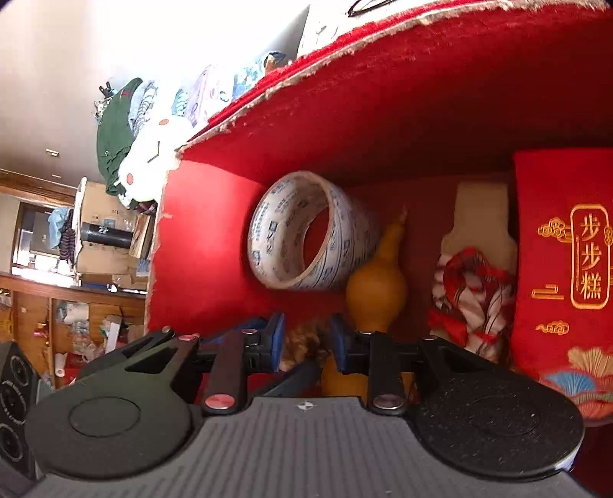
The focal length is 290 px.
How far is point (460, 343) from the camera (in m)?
0.121
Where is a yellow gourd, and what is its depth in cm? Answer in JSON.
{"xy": [377, 286], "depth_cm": 16.6}
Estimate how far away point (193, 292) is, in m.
0.203
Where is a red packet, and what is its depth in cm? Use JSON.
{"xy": [552, 234], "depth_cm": 9.4}
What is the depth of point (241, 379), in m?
0.065
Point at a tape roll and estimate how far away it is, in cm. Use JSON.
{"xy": [284, 215], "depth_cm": 23.1}
